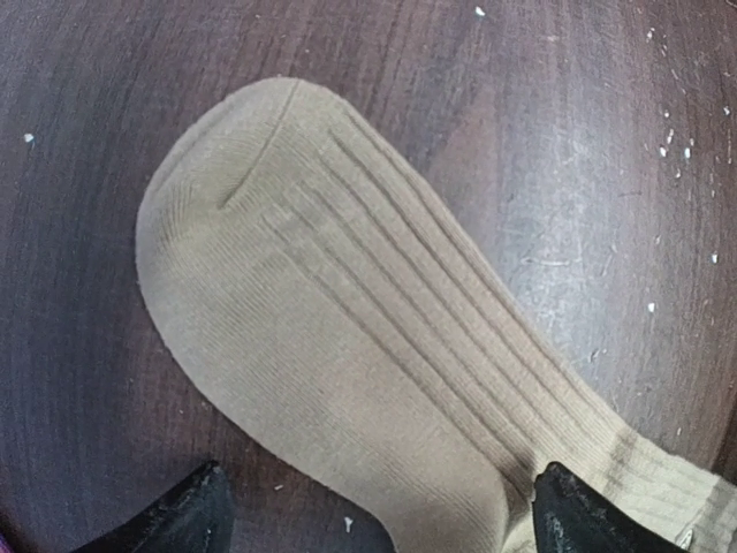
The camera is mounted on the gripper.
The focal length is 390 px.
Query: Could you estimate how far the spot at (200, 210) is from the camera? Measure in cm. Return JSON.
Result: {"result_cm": 9.1}
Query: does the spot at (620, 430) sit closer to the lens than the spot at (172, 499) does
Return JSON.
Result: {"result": false}
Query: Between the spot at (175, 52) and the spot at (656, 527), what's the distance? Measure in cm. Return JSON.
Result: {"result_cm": 24.4}
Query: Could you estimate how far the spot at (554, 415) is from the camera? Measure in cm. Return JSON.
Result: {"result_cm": 10.2}
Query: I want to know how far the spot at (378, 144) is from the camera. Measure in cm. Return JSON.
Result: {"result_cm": 9.5}
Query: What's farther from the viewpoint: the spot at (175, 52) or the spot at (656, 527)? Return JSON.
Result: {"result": "spot at (656, 527)"}
